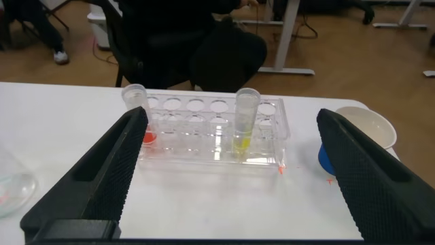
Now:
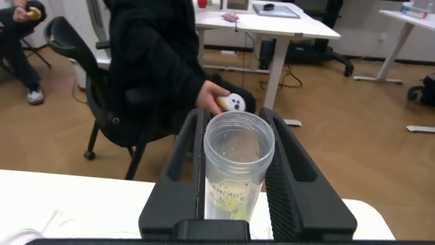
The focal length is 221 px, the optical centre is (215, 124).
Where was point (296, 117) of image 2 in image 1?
[309, 66]
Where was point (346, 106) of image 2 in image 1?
[361, 55]
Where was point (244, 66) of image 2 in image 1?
[257, 18]
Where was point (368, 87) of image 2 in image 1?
[387, 34]
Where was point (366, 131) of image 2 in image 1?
[379, 78]
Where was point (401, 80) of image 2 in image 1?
[426, 25]
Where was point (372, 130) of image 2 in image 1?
[386, 77]
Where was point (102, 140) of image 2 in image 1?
hidden
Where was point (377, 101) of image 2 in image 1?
[395, 48]
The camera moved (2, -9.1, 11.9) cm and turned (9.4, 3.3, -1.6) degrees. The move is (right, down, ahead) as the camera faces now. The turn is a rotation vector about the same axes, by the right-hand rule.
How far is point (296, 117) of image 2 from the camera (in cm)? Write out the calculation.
Match in image 1: (309, 66)
Lens distortion: small
With the camera's turn undone = (309, 66) rotated by (-9.4, -3.3, 1.6) degrees = (293, 107)
Disparity in y = 107 - 117 = -10 px
Pixels from centre = 107 - 124 = -17 px
Depth = (focal length · move down - pixels from centre · move ahead) / disparity = (221 · (-9.1) - (-17) · 11.9) / (-10) = (-2011.1 - (-202.3)) / (-10) = -1808.8 / (-10) = 180.9 cm
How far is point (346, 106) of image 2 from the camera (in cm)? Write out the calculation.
Match in image 1: (361, 55)
Lens distortion: small
With the camera's turn undone = (361, 55) rotated by (-9.4, -3.3, 1.6) degrees = (340, 98)
Disparity in y = 98 - 106 = -8 px, too small to triangulate
Depth ≈ 199.6 cm
